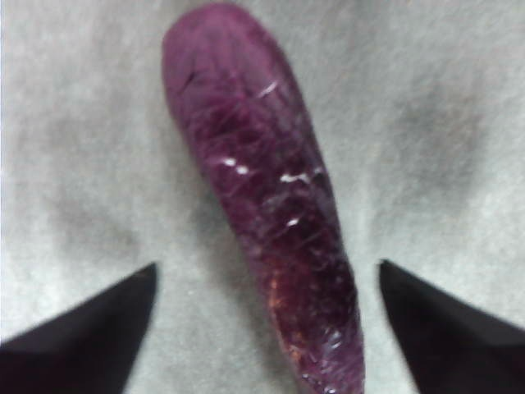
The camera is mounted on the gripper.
**Vertical offset of the eggplant @ (253, 198) w.r.t. gripper axis, end-effector frame. In cm, please. A rough figure will do.**
3 cm up

**Depth reading at the eggplant @ (253, 198), in cm? A rough figure will do.**
11 cm

